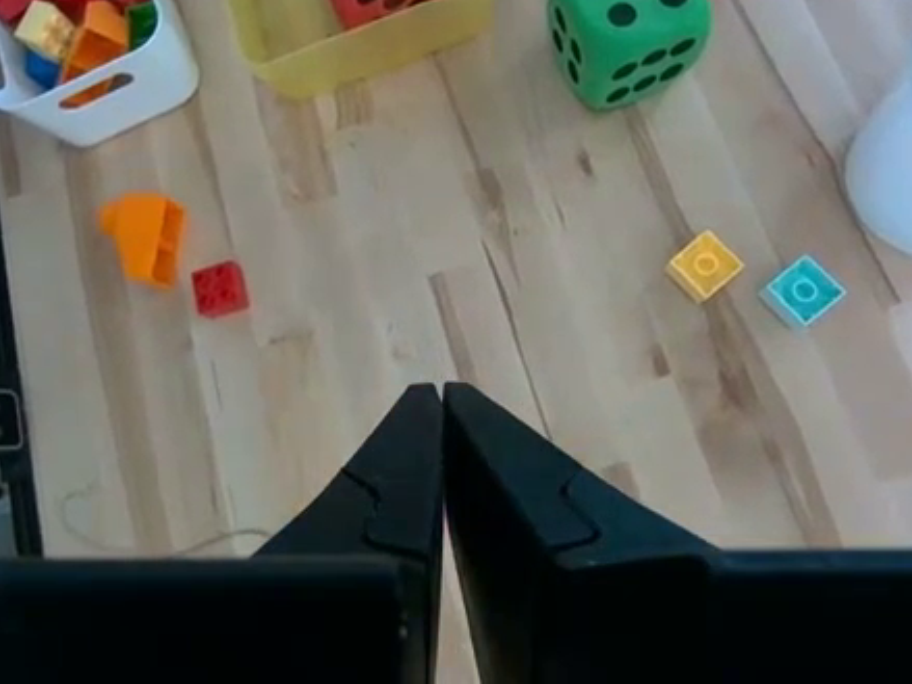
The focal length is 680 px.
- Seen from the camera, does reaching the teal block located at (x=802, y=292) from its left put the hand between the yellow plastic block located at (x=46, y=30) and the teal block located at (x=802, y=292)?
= yes
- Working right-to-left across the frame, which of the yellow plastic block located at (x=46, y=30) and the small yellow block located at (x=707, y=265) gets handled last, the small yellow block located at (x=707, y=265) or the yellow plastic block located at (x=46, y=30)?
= the yellow plastic block
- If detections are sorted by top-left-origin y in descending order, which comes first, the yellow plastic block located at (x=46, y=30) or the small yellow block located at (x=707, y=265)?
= the small yellow block
